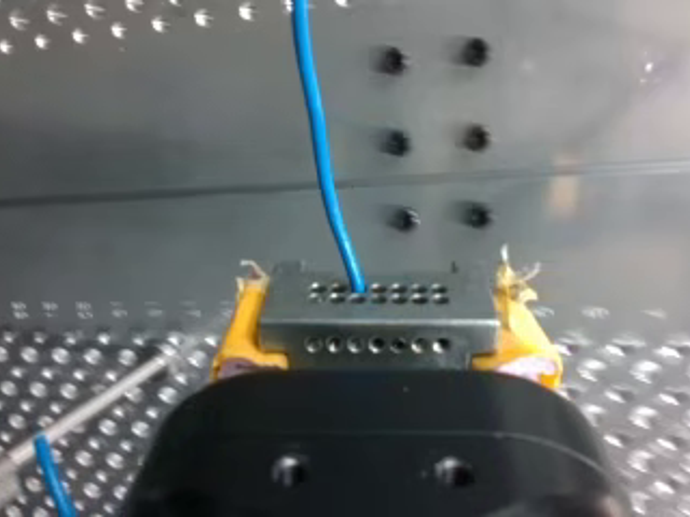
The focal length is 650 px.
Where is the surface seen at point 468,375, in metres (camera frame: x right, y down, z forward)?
(0.017, 0.016, 0.087)

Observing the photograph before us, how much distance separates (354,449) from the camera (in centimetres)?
7.6

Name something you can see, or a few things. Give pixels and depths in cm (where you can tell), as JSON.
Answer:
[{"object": "grey connector", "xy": [374, 315], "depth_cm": 11.5}, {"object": "blue cable", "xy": [320, 162]}]

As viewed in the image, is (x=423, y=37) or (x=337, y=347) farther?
(x=423, y=37)

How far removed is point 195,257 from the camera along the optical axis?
0.302 m

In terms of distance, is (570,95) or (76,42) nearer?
(570,95)

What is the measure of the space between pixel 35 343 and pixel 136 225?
3.78 inches

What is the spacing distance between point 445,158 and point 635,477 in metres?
0.154

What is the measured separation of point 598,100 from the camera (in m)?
0.230

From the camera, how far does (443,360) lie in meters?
0.115

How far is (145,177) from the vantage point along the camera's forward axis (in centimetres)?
30.2

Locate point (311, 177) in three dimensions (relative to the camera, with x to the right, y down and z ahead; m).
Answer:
(-0.014, -0.034, 0.273)

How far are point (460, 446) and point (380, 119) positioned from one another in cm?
19.7

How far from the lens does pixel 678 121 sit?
22.3 centimetres

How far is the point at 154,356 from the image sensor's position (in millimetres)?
322

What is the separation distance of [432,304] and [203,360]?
0.218 metres

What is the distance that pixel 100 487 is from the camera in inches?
14.00

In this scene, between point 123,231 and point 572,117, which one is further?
point 123,231
